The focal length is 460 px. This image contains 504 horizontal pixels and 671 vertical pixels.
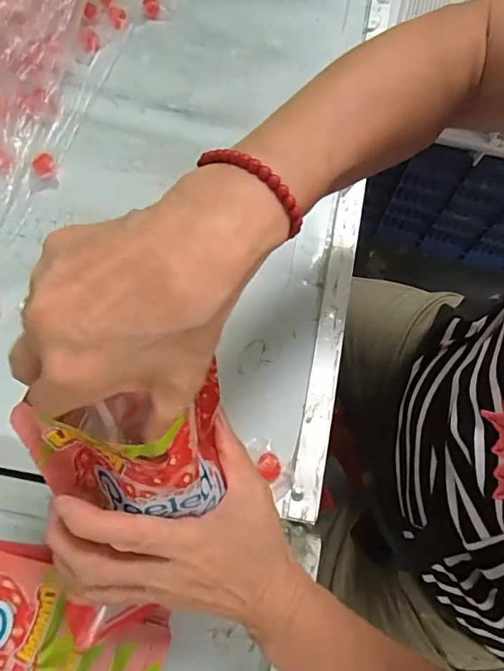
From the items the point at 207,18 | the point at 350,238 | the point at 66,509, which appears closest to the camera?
the point at 66,509

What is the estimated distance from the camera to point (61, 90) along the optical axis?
1.678 feet

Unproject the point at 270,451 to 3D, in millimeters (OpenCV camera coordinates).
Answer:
(17, 96, 394)

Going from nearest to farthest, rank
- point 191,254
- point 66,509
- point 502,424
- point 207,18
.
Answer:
point 191,254, point 66,509, point 502,424, point 207,18

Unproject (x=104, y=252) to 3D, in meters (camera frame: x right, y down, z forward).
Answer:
(-0.057, -0.034, 0.183)

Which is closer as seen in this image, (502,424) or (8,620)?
(502,424)

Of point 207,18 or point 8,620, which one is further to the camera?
point 207,18

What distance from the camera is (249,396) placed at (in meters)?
0.410

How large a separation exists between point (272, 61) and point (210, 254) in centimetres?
45.1

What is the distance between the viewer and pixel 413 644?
0.455 metres

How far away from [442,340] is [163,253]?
1.039 ft

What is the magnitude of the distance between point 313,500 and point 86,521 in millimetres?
204

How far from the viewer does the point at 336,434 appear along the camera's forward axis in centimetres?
56.8

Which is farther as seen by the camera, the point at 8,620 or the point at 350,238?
the point at 350,238

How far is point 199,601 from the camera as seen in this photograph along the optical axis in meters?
0.270

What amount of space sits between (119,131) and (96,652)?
1.551ft

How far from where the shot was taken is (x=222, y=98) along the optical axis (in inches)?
19.72

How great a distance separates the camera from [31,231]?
0.464 m

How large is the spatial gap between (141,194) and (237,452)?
0.297 metres

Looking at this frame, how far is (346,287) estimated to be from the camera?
1.434ft

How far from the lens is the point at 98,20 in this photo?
0.529 meters

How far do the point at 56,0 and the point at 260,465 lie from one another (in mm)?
528

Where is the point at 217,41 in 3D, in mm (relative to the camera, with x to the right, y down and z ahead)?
(-40, -359, 536)
